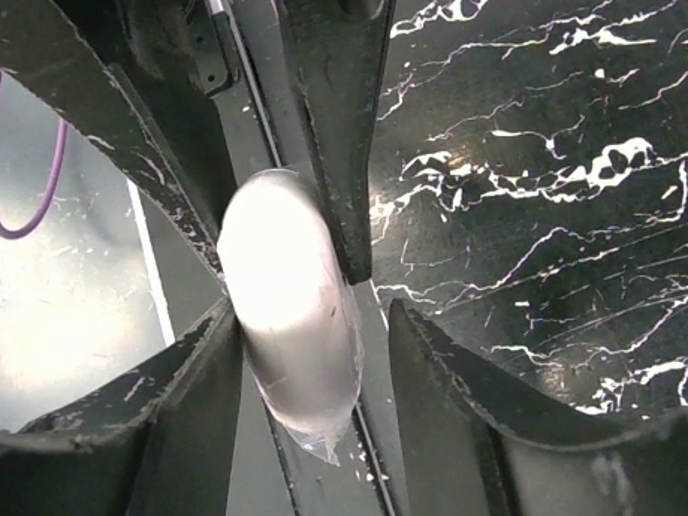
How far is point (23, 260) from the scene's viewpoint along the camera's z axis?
1.705 feet

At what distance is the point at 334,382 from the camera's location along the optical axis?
0.134 meters

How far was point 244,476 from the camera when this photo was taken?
42.9cm

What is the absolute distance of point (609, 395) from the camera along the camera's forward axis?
0.370 m

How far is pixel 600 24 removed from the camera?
397 millimetres

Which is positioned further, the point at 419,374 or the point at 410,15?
the point at 410,15

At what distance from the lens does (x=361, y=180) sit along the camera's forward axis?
0.121 m

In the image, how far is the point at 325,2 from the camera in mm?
86

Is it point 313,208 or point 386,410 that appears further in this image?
point 386,410

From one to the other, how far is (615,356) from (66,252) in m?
0.439

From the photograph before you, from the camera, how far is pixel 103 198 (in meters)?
0.501

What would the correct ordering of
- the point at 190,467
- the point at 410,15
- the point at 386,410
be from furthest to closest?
the point at 410,15
the point at 386,410
the point at 190,467

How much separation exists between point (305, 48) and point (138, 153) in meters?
0.039

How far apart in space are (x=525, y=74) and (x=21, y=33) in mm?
383

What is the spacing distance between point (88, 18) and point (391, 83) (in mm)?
370

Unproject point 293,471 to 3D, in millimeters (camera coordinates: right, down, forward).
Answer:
(-36, 150, 419)

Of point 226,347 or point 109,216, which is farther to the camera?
point 109,216

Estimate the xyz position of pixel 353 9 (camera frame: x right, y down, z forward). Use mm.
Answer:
(2, -39, 89)

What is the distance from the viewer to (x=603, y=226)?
38.2cm

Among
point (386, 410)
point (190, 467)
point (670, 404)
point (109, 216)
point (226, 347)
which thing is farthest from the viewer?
point (109, 216)

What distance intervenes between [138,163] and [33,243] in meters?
0.475

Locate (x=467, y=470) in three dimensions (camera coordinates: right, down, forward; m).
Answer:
(0.014, 0.025, 0.070)
